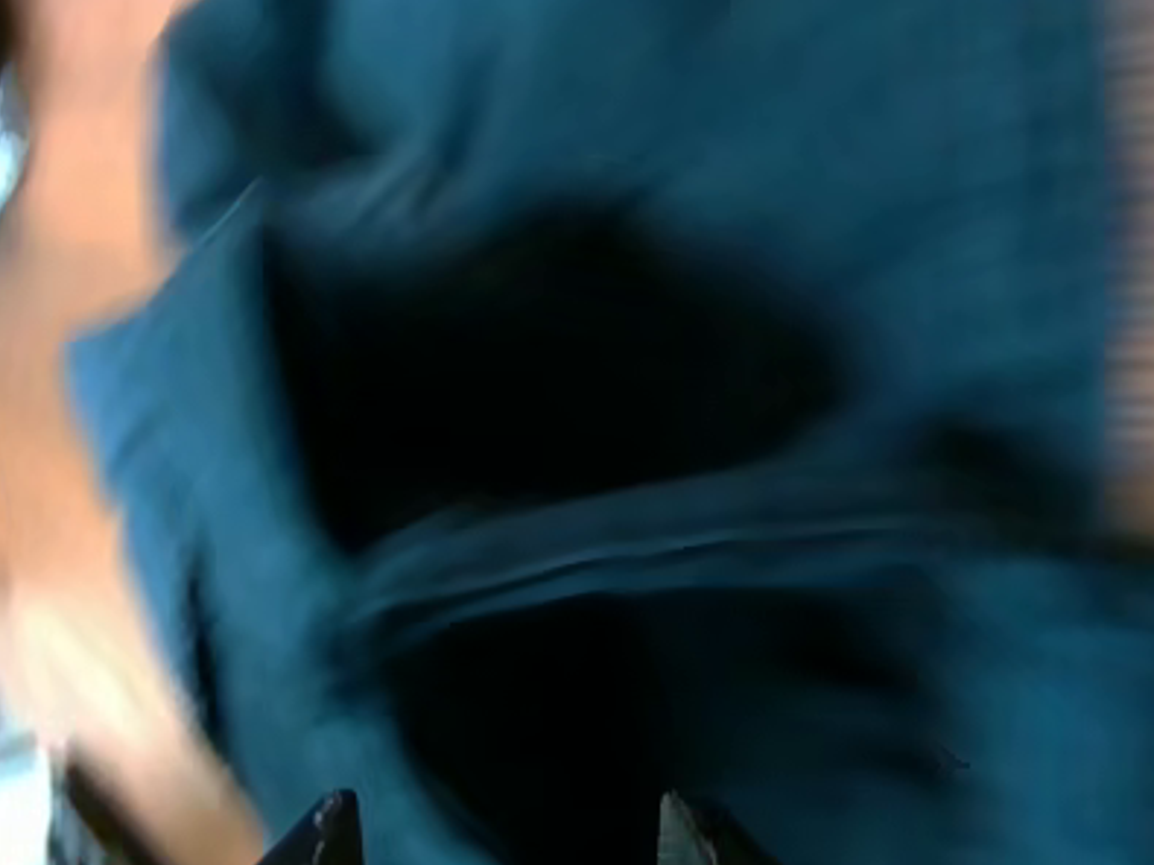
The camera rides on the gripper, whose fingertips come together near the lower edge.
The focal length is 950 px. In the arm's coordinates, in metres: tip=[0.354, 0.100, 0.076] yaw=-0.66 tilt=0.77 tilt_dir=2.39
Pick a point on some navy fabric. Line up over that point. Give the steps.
Navy fabric: at (781, 349)
Going straight down, the gripper lands at: (890, 585)
Error right in the picture ≈ -0.027 m
Error up in the picture ≈ 0.033 m
Picture right, in the arm's axes = (cos(yaw), sin(yaw)) = (cos(-0.66), sin(-0.66)) = (0.790, -0.613)
Picture up, in the arm's axes = (-sin(yaw), cos(yaw)) = (0.613, 0.790)
Move = error right × picture right + error up × picture up = -0.027 × (0.790, -0.613) + 0.033 × (0.613, 0.790) = (-0.001, 0.043) m
Goal = tip + move = (0.354, 0.100) + (-0.001, 0.043) = (0.353, 0.143) m
Distance to move = √((-0.001)² + 0.043²) = 0.043 m
Lined up before the move (within 0.02 m)? 0.043 ≥ 0.02, so no
